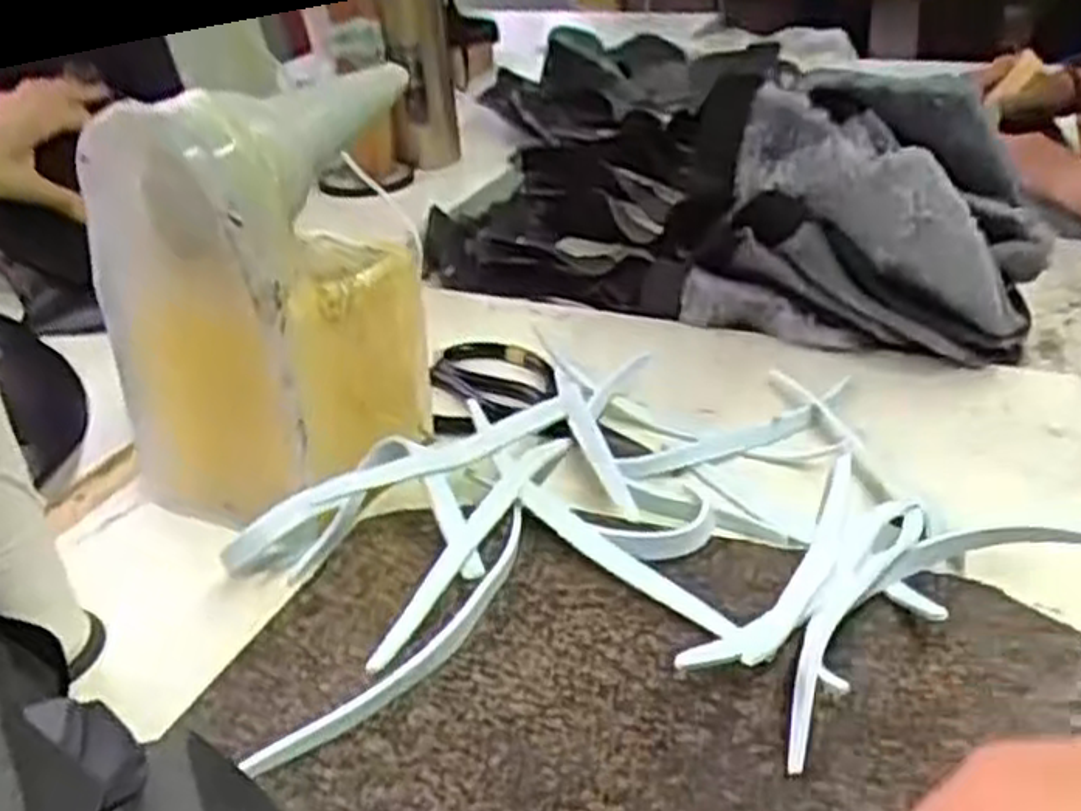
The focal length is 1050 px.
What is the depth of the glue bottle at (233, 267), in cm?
52.4
